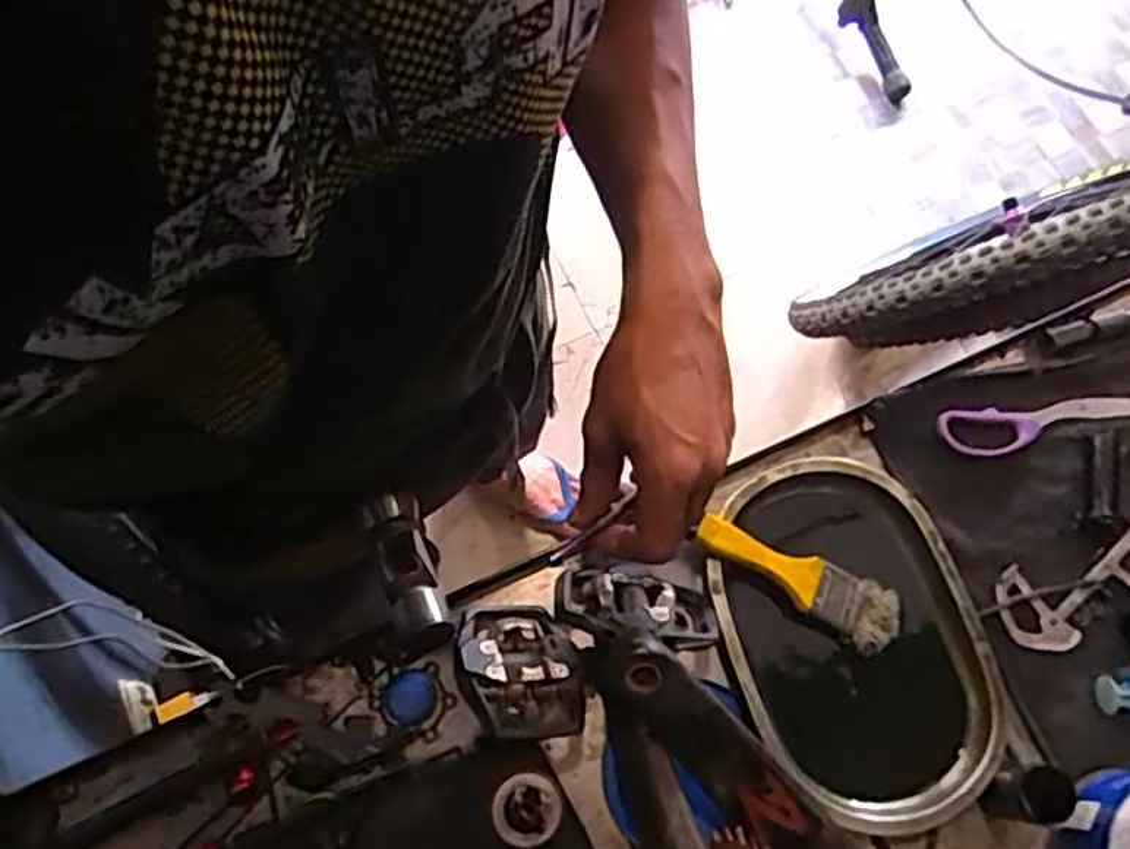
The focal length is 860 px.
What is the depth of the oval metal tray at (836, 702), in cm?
55.1
